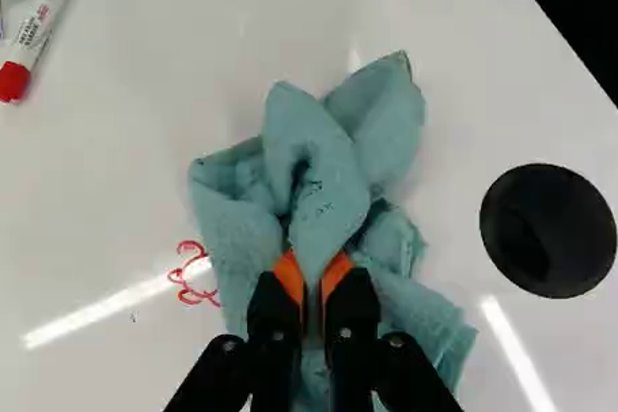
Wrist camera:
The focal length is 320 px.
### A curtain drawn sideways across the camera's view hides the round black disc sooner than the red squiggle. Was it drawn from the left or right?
right

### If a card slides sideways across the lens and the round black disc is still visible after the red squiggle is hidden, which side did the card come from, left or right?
left

